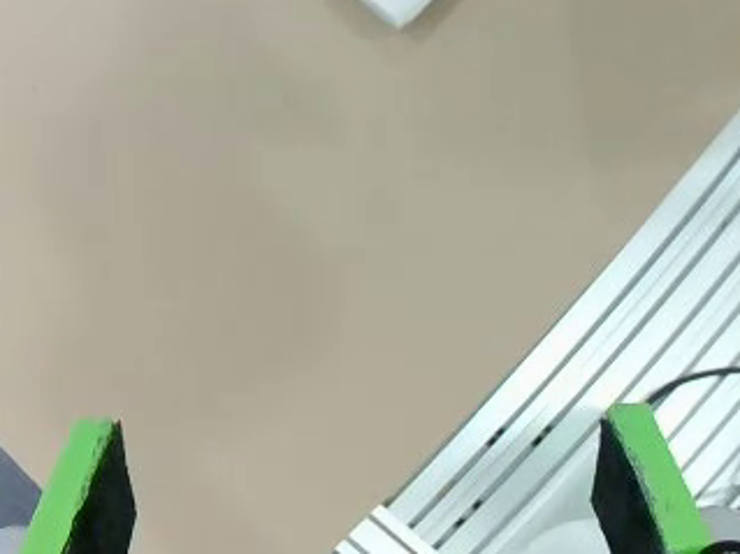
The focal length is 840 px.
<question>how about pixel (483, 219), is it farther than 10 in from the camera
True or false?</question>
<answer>True</answer>
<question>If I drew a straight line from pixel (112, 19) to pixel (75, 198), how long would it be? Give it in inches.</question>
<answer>I'd say 5.4 in.</answer>
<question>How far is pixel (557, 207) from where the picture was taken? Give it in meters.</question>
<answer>Depth: 0.574 m.</answer>
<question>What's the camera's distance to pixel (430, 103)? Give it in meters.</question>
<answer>Somewhere near 0.577 m.</answer>
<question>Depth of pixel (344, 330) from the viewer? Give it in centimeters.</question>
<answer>58.8 cm from the camera.</answer>
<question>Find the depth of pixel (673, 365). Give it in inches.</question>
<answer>It's 27.9 in away.</answer>
